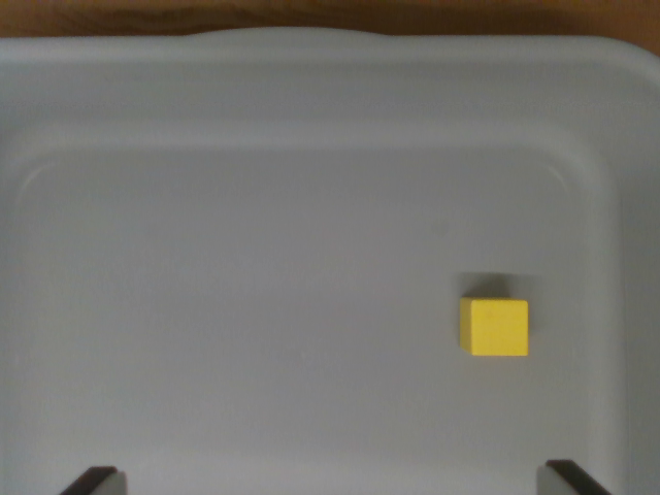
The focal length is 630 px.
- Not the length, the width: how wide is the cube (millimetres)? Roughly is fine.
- 55 mm
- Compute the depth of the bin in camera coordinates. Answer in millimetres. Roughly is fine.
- 534 mm
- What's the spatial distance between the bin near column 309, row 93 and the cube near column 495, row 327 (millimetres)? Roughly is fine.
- 245 mm
